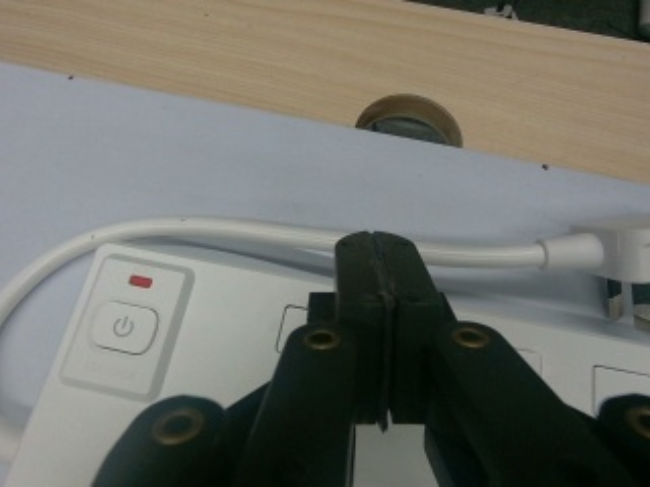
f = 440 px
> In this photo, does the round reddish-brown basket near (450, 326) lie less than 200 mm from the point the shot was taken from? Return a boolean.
I can't see the round reddish-brown basket here.
